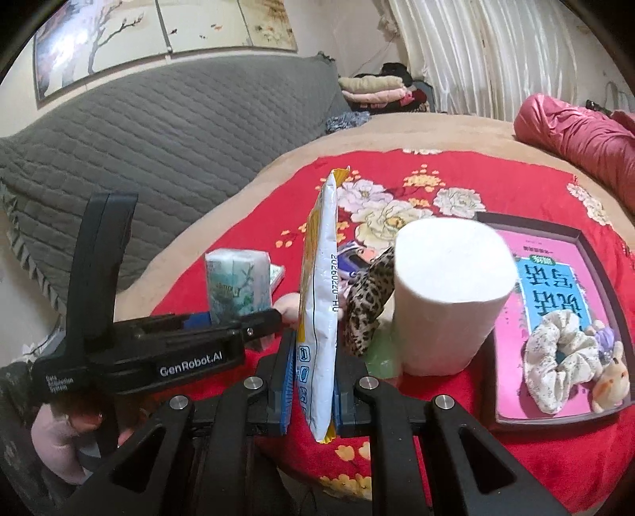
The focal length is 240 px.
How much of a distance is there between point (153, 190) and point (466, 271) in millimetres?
722

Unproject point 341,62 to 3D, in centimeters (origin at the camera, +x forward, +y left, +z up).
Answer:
(185.9, -29.1, 219.3)

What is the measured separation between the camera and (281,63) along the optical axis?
0.97m

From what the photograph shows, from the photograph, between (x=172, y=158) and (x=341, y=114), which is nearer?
(x=172, y=158)

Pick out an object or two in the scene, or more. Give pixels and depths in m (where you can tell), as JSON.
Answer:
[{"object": "leopard-print scrunchie", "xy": [367, 302], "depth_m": 0.200}, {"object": "flat yellow-and-white packet", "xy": [319, 310], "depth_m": 0.088}, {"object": "white flowered scrunchie", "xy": [559, 353]}, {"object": "grey quilted backrest", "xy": [178, 139], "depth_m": 0.598}, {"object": "white paper roll", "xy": [448, 294], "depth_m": 0.127}, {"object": "small plush toy", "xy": [611, 381]}]

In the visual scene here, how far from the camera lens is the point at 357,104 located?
1.60 metres

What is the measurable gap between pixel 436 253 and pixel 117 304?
615 mm

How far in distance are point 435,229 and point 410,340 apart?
0.282 feet

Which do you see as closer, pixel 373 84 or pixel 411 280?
pixel 411 280

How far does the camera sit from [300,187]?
600 millimetres

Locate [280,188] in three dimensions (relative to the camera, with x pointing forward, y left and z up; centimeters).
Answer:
(62.8, 8.7, 22.2)

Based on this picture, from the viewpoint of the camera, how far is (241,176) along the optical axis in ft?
2.69

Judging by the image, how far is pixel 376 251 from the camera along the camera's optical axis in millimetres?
343

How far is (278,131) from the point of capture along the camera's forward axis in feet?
3.19

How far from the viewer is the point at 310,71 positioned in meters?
1.19

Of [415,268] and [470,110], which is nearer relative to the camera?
[415,268]

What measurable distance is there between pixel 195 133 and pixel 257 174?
30.2 cm

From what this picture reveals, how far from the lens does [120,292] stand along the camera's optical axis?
1.540 feet
